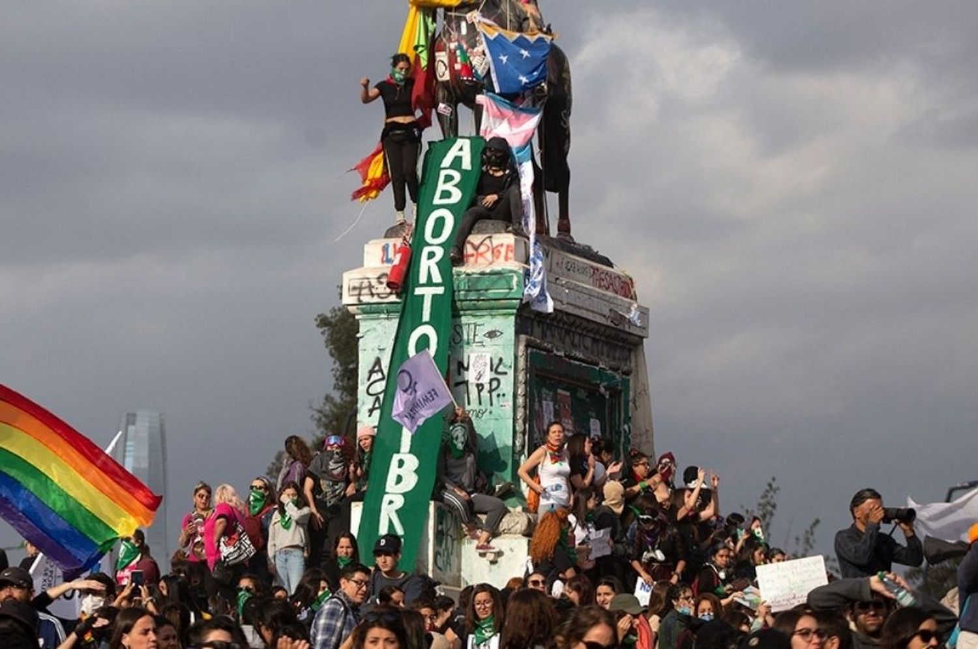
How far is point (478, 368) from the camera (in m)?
24.922
